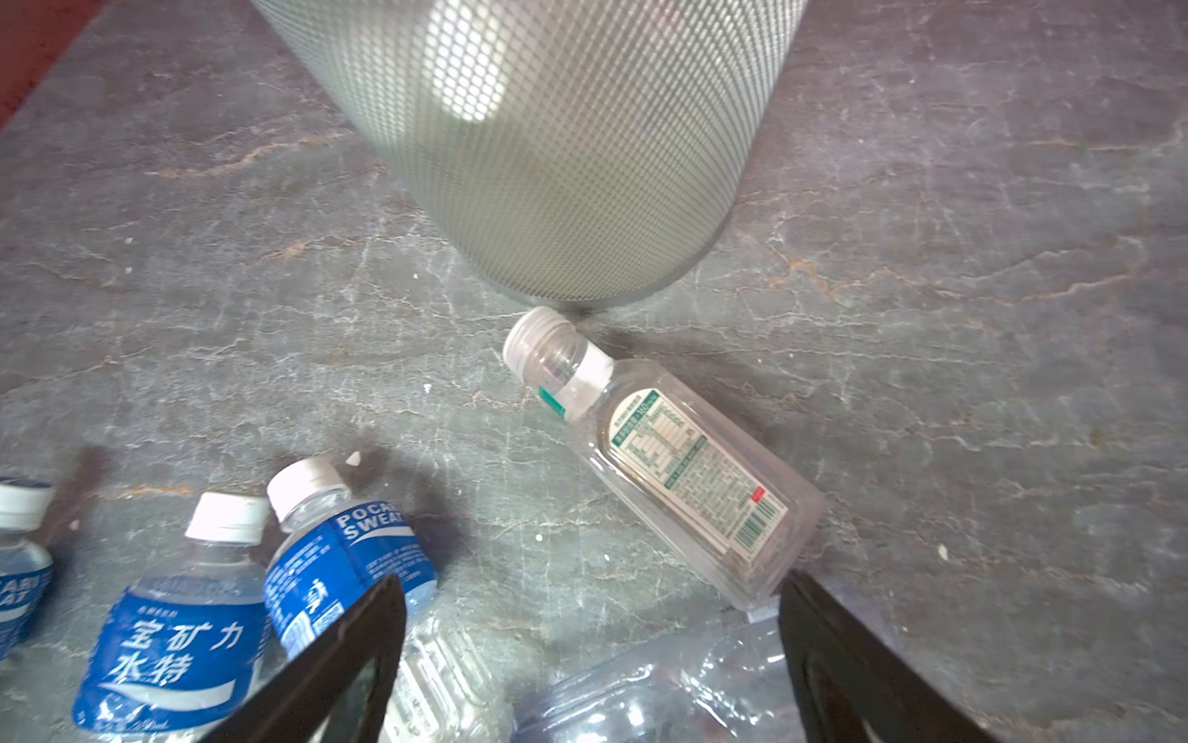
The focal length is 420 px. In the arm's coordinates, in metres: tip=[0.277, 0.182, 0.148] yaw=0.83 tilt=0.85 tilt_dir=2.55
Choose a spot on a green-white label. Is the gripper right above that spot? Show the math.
Green-white label: pixel (695, 475)
Where the gripper would land: (625, 561)
Error right in the picture ≈ 0.035 m
Error up in the picture ≈ 0.033 m
Picture right, in the arm's axes = (cos(yaw), sin(yaw)) = (cos(0.83), sin(0.83)) = (0.675, 0.738)
Picture up, in the arm's axes = (-sin(yaw), cos(yaw)) = (-0.738, 0.675)
Move = error right × picture right + error up × picture up = 0.035 × (0.675, 0.738) + 0.033 × (-0.738, 0.675) = (-0.001, 0.048) m
Goal = tip + move = (0.277, 0.182) + (-0.001, 0.048) = (0.276, 0.230) m
Length of the move = √((-0.001)² + 0.048²) = 0.048 m
Lined up (within 0.02 m)? 0.048 ≥ 0.02, so no
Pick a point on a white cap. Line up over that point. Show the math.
White cap: pixel (229, 517)
Where the gripper would land: (625, 561)
Error right in the picture ≈ -0.197 m
Error up in the picture ≈ 0.022 m
Picture right, in the arm's axes = (cos(yaw), sin(yaw)) = (cos(0.83), sin(0.83)) = (0.675, 0.738)
Picture up, in the arm's axes = (-sin(yaw), cos(yaw)) = (-0.738, 0.675)
Move = error right × picture right + error up × picture up = -0.197 × (0.675, 0.738) + 0.022 × (-0.738, 0.675) = (-0.149, -0.131) m
Goal = tip + move = (0.277, 0.182) + (-0.149, -0.131) = (0.128, 0.051) m
Length of the move = √((-0.149)² + (-0.131)²) = 0.198 m
Lined up to begin with (within 0.02 m)? 0.198 ≥ 0.02, so no
